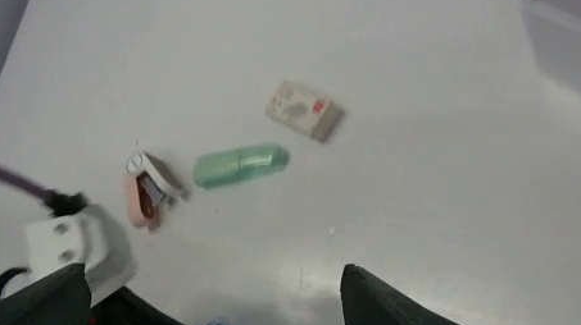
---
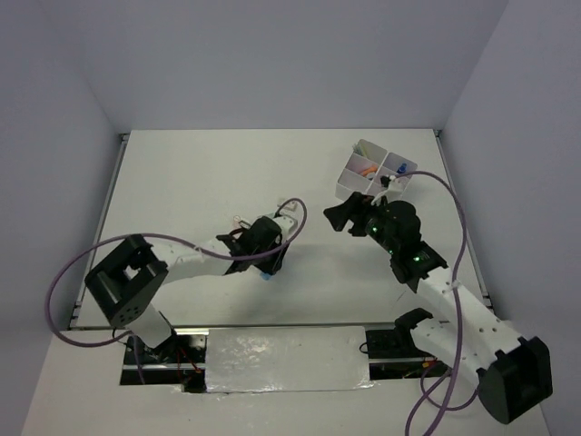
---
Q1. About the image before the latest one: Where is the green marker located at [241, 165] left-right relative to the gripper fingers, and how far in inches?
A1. right: 0.4

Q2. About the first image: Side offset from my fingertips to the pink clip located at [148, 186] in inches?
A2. left: 2.8

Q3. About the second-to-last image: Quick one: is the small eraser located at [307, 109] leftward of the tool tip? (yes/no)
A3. No.

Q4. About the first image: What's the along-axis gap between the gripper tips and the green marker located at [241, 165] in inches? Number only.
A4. 8.2

